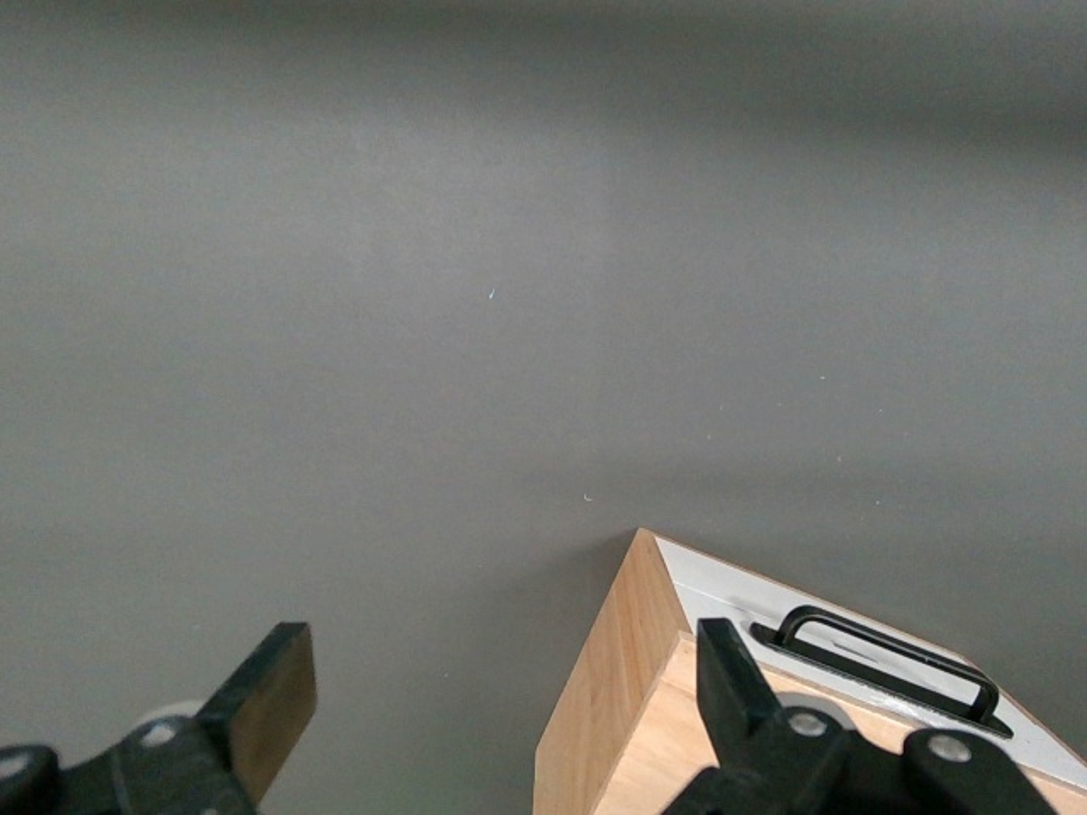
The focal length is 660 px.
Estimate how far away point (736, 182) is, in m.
0.562
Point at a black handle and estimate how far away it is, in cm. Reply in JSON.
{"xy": [802, 615], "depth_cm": 45.8}
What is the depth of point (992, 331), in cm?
58.1
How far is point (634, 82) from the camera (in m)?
0.549
